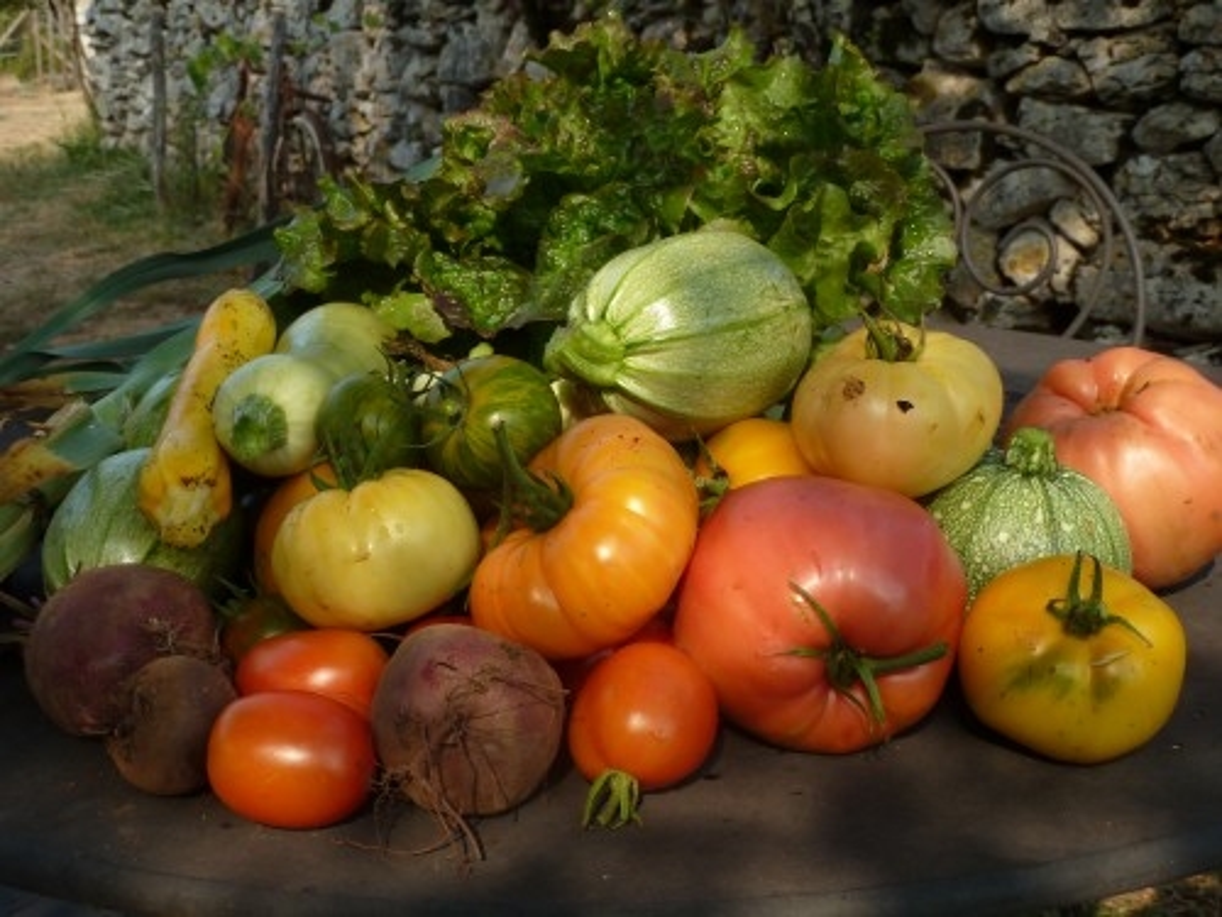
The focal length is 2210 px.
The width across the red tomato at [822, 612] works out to 10.2 centimeters.
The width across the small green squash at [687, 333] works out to 10.9 centimeters.
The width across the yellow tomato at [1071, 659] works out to 7.9 centimeters.
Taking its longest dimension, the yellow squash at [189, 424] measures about 10.4 centimeters.
